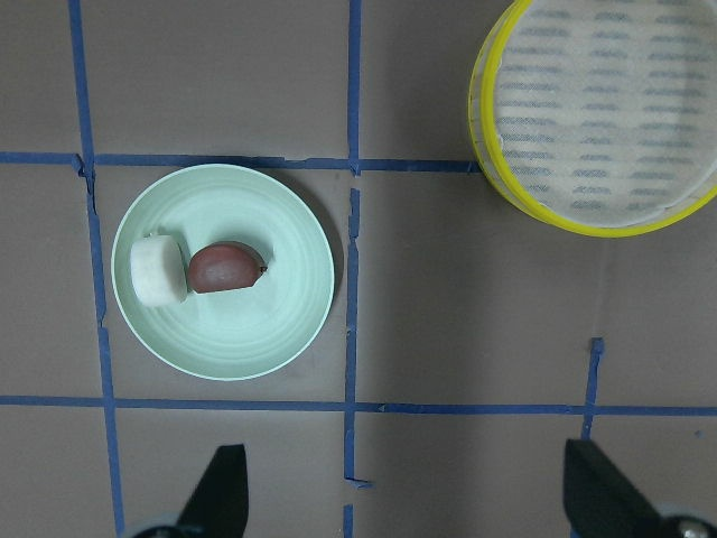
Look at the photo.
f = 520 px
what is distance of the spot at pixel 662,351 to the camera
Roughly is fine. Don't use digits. Fifty-one centimetres
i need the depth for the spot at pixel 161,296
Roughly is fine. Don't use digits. Forty-five centimetres
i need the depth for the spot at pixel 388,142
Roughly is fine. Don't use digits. Forty-seven centimetres
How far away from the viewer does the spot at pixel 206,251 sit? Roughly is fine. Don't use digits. Forty-five centimetres
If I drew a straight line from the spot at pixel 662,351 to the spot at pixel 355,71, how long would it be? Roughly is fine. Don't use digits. Forty centimetres
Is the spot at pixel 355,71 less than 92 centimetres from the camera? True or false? True
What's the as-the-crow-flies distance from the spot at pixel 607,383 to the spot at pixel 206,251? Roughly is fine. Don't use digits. Forty-one centimetres
